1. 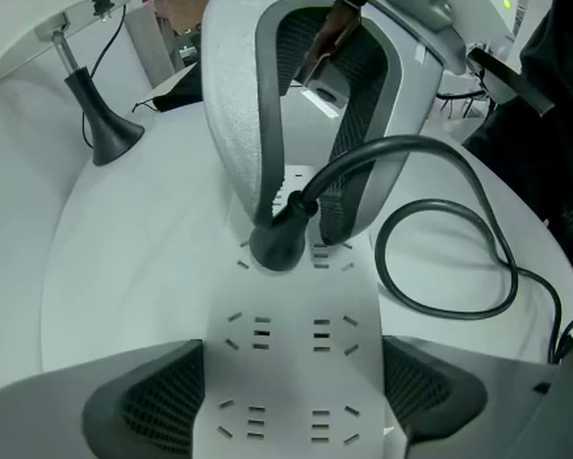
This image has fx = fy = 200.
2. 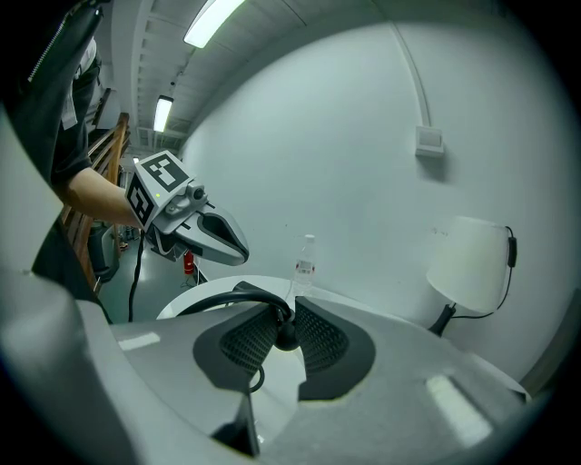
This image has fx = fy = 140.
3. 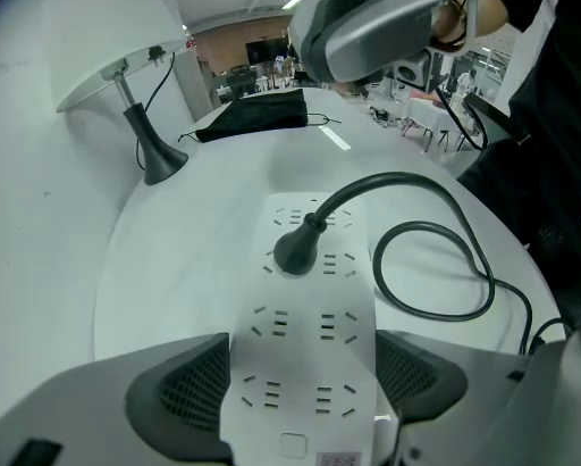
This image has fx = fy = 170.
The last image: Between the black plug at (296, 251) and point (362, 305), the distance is 57 mm.
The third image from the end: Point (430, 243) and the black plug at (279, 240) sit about 130 mm from each other.
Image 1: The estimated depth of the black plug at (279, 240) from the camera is 90 mm.
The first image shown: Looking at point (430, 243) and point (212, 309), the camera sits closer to point (212, 309).
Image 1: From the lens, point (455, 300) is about 111 mm away.
